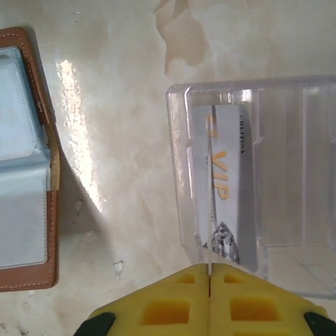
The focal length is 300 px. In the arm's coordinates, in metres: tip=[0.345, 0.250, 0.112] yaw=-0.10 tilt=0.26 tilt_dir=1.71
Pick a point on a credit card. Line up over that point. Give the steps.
Credit card: at (228, 178)
Going straight down, the gripper lands at: (217, 204)
Offset right in the image ≈ 0.005 m
Offset up in the image ≈ 0.016 m
Image right, in the arm's axes = (cos(yaw), sin(yaw)) = (cos(-0.10), sin(-0.10)) = (0.995, -0.100)
Image up, in the arm's axes = (-sin(yaw), cos(yaw)) = (0.100, 0.995)
Move = offset right × image right + offset up × image up = 0.005 × (0.995, -0.100) + 0.016 × (0.100, 0.995) = (0.007, 0.015) m
Target = tip + move = (0.345, 0.250) + (0.007, 0.015) = (0.352, 0.265) m
Distance to move = √(0.007² + 0.015²) = 0.017 m
Already lined up (within 0.02 m)? 0.017 < 0.02, so yes
